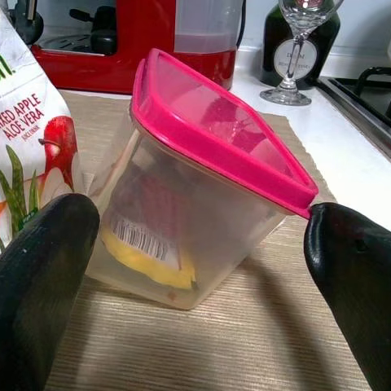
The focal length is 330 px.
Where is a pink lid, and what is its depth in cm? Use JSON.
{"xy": [220, 148], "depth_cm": 8.3}
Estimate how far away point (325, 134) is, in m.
0.31
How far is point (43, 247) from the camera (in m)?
0.07
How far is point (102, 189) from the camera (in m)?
0.11
